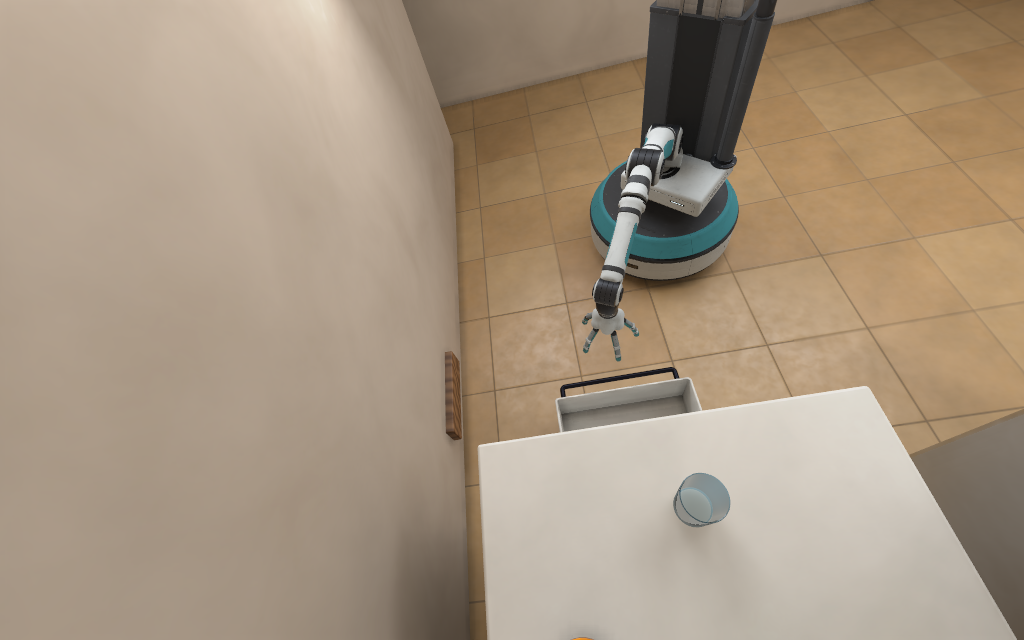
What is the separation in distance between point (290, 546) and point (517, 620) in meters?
0.391

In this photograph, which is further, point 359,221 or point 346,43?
point 346,43

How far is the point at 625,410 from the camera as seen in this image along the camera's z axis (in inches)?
60.84

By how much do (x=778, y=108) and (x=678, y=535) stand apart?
2.438 metres

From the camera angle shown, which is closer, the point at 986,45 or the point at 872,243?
the point at 872,243

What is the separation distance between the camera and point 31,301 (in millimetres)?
379

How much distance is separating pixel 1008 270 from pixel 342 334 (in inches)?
92.56

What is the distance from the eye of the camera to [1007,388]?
1398mm

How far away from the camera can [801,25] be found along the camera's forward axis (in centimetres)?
259.8

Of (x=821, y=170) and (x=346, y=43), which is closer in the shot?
(x=346, y=43)

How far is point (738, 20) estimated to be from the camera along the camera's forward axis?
1181 mm

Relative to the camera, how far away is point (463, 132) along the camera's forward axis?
2706 mm

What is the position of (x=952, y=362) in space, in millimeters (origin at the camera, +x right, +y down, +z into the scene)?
(1533, 148, 1470)

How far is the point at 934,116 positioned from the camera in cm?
203.8

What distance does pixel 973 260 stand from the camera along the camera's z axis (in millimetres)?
1640

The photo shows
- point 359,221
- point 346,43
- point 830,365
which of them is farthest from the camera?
point 830,365

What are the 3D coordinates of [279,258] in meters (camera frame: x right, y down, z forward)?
(-0.406, -0.107, 0.738)

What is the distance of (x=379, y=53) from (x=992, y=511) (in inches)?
82.38

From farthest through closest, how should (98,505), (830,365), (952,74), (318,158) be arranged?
(952,74) > (830,365) > (318,158) > (98,505)

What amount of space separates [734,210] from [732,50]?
0.635m

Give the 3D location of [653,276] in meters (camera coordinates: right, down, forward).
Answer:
(0.601, -0.185, 1.793)

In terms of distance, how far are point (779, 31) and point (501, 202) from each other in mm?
2076

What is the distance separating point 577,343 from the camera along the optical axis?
5.860ft
